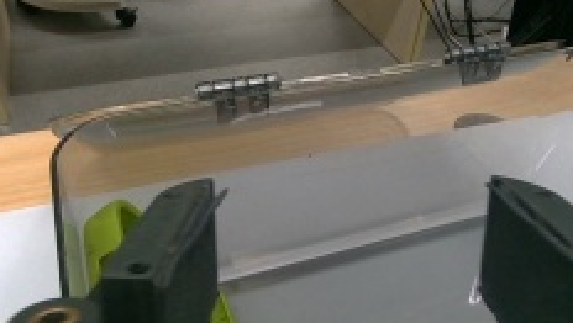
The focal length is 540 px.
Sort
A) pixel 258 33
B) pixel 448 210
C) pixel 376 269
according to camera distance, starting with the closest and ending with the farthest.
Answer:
pixel 376 269
pixel 448 210
pixel 258 33

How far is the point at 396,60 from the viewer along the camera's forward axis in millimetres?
1721

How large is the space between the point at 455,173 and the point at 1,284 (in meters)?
0.220

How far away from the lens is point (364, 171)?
0.782ft

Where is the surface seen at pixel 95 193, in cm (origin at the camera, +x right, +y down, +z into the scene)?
(-6.2, 1.1, 17.5)

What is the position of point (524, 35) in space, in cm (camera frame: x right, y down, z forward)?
(60.5, -31.9, 135.9)

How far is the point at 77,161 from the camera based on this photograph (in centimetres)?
16.7

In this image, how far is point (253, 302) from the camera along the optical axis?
239mm

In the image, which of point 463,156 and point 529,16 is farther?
point 529,16

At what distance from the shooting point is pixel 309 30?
1.846 metres

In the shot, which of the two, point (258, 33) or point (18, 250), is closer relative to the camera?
point (18, 250)

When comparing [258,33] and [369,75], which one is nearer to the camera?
[369,75]

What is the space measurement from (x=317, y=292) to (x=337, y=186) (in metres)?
0.050

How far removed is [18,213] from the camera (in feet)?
0.904

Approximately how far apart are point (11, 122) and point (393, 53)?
1.133 metres

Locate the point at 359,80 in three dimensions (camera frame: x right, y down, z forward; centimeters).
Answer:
(2.8, -3.1, 20.7)

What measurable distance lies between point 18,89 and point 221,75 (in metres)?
0.557

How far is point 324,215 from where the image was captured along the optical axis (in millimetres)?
252

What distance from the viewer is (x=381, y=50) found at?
1.757 m

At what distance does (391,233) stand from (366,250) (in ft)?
0.060

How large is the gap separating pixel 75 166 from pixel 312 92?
3.42 inches

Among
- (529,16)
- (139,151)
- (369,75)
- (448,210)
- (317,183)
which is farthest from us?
(529,16)

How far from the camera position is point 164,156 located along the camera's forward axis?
190 millimetres
